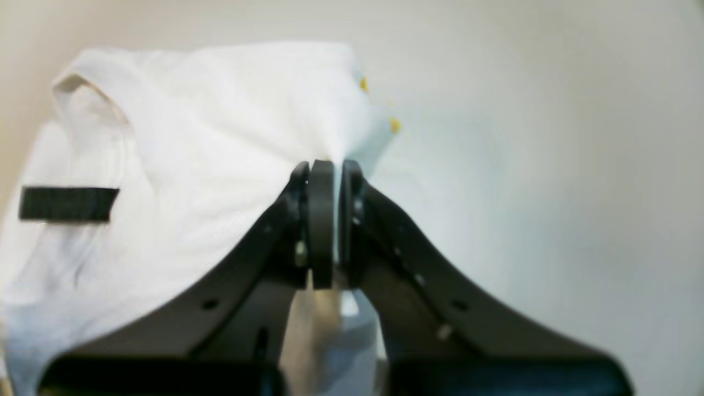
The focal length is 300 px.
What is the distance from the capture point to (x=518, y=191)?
0.198 m

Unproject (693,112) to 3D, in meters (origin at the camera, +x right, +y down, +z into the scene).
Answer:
(0.237, -0.060, 0.204)

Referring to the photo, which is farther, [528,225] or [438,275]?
[528,225]

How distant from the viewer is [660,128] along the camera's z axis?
0.665 feet

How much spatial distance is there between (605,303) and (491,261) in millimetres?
72

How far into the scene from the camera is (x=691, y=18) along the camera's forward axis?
0.716 ft

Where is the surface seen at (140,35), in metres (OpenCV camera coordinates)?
(-0.161, -0.124, 0.228)

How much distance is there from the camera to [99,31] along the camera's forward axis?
0.750 feet

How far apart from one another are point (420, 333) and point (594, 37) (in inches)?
10.59

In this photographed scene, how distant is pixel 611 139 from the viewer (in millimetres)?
203

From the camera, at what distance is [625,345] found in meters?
0.177

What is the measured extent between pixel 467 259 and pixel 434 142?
80 mm

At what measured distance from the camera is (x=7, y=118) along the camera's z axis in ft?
0.702

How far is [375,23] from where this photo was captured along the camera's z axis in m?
0.227

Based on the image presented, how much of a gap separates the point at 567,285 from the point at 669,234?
7.6 centimetres

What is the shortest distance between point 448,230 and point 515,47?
0.479 ft

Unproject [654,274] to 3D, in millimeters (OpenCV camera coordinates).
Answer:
(188, 47, 184)

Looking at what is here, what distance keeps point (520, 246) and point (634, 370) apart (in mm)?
94

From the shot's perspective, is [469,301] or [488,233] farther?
[488,233]

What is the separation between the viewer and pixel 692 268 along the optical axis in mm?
184

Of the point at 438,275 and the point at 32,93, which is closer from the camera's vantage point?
the point at 438,275
